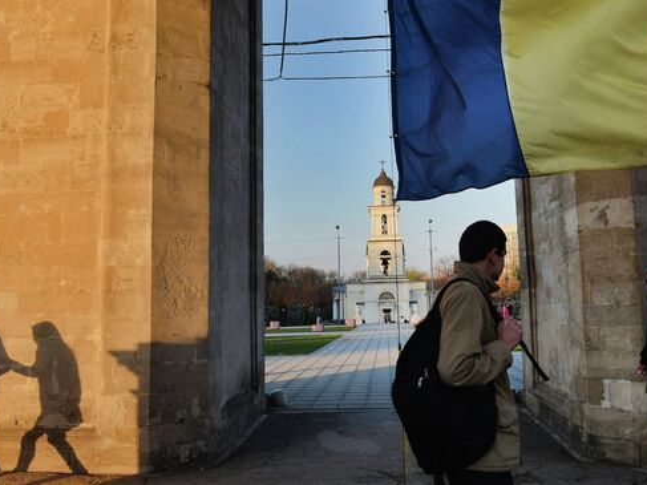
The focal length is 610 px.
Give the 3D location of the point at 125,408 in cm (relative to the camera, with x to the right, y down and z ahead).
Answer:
(-208, 175, 650)

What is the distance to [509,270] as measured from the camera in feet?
250

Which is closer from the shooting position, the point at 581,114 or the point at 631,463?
the point at 581,114

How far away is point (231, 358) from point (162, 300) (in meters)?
1.75

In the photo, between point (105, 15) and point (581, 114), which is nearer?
point (581, 114)

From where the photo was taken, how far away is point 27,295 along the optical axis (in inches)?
273

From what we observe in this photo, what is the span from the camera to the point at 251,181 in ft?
30.6

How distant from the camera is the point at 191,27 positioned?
7167 mm

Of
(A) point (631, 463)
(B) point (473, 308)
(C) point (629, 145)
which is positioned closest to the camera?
(B) point (473, 308)

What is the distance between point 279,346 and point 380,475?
22.1 m

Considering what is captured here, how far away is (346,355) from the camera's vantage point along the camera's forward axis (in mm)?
21376

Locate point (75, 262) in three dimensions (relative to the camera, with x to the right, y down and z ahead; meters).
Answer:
(-2.77, 0.22, 6.90)

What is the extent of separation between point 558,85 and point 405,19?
1.14 m

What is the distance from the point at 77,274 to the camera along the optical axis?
22.6 ft

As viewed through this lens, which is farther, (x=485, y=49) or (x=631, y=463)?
(x=631, y=463)

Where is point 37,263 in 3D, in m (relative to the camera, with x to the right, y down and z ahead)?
(-3.21, 0.24, 6.98)

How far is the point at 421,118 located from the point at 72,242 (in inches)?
179

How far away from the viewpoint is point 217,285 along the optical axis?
7.24 m

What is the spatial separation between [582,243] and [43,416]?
623 centimetres

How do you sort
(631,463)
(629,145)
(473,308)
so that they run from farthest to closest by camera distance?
(631,463)
(629,145)
(473,308)

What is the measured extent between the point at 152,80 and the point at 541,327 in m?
6.12

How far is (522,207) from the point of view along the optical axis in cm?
933

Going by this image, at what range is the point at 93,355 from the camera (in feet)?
22.2
